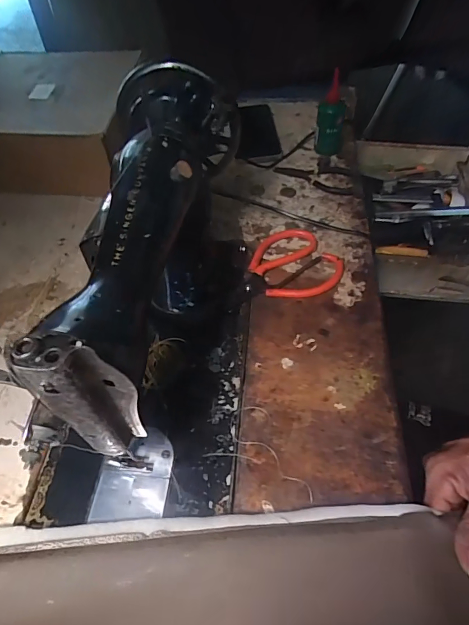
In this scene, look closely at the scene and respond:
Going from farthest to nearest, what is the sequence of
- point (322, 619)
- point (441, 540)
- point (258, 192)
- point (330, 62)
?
point (330, 62)
point (258, 192)
point (441, 540)
point (322, 619)

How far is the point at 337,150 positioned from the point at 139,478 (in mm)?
563

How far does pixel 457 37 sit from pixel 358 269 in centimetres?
55.8

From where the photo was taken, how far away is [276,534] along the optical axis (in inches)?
12.22

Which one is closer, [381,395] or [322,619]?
[322,619]

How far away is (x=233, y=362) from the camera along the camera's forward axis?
0.419 m

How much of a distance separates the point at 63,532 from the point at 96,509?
0.029 m

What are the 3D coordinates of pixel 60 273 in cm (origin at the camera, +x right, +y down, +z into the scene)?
(-22.3, -5.0, 50.2)

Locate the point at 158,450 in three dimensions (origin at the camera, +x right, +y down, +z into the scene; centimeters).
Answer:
(-7.1, 12.8, 36.3)

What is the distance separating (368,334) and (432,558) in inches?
8.28

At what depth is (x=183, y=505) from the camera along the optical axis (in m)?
0.334

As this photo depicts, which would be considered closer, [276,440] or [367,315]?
[276,440]

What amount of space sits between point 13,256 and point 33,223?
71mm

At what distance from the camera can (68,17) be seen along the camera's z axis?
83.3 centimetres

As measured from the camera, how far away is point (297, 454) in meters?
0.358

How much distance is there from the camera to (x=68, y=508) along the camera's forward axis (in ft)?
1.110

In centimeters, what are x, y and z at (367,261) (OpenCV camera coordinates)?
(16.8, -6.4, 49.5)

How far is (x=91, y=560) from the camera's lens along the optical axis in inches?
12.02

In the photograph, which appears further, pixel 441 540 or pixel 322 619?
pixel 441 540

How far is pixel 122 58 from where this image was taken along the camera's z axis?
2.129 ft

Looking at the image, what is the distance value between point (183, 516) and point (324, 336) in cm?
22.7

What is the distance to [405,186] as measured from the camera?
0.703m

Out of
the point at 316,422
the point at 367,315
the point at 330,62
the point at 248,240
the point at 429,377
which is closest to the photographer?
the point at 316,422
